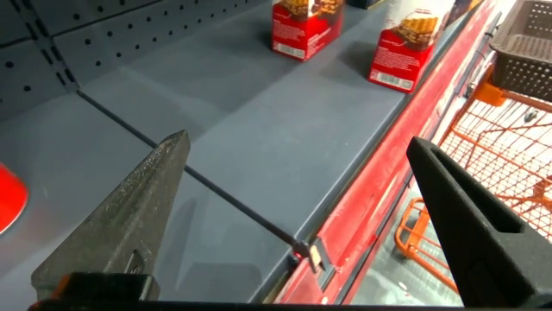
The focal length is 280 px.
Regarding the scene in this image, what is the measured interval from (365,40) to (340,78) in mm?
100

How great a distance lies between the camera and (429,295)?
3.175ft

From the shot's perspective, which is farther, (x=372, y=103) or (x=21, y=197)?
(x=372, y=103)

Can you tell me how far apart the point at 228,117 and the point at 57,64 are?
0.580 ft

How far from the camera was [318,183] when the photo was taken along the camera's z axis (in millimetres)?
216

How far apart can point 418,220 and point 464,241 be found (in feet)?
3.790

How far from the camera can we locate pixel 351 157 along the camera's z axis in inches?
9.36

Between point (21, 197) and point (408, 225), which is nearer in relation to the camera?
point (21, 197)

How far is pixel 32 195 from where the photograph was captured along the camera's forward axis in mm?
201

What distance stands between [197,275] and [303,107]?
17.5 centimetres

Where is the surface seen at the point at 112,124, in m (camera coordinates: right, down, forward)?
(-0.145, -0.031, 0.251)

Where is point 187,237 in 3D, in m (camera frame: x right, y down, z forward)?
(-0.056, 0.049, 0.179)

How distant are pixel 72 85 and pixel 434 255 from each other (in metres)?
1.226

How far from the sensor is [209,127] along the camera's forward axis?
0.245m

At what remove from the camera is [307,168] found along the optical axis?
22.4 cm

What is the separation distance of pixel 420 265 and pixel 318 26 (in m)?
0.993

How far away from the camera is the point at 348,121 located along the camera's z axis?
26.5 cm

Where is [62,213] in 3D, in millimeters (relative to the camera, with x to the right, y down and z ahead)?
(-149, 38, 195)

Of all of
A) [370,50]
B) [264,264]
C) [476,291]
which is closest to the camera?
[476,291]

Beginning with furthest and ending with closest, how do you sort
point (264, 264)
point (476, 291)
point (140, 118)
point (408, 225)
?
point (408, 225), point (140, 118), point (264, 264), point (476, 291)

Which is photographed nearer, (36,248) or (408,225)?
(36,248)

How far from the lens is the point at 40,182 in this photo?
20.8 cm

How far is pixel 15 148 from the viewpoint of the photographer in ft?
0.750
